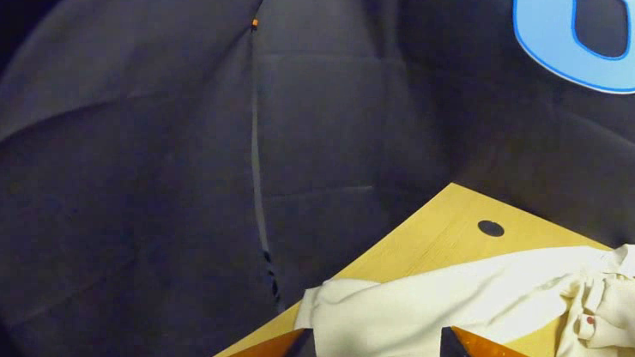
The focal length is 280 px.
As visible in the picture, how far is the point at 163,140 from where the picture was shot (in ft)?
1.366

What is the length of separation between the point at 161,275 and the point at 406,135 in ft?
2.036

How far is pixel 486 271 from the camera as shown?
303mm

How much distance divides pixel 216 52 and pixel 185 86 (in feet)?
0.269

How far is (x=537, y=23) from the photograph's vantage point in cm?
27.0

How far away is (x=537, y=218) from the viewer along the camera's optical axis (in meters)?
0.417

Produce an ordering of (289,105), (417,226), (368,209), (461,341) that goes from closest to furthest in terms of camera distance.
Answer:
1. (461,341)
2. (417,226)
3. (289,105)
4. (368,209)

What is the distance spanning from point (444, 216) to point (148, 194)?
0.536 metres

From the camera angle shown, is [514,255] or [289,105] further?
[289,105]

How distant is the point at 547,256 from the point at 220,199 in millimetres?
603

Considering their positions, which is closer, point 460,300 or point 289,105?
point 460,300

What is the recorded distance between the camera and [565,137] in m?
0.330

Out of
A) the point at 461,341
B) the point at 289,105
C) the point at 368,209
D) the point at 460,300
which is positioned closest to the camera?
the point at 461,341

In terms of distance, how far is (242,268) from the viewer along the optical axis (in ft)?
1.888

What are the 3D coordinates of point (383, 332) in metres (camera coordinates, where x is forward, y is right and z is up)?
(0.243, 0.062, -0.186)

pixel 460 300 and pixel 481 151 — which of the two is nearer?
pixel 460 300

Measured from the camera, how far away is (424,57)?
1.493ft

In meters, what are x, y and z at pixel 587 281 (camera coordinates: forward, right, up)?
(0.234, 0.402, -0.170)

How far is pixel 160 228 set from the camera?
455mm

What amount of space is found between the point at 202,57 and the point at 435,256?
1.727ft

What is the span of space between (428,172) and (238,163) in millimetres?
398

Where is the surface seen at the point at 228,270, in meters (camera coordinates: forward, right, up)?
(0.558, -0.207, -0.222)

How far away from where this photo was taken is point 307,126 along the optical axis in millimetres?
549
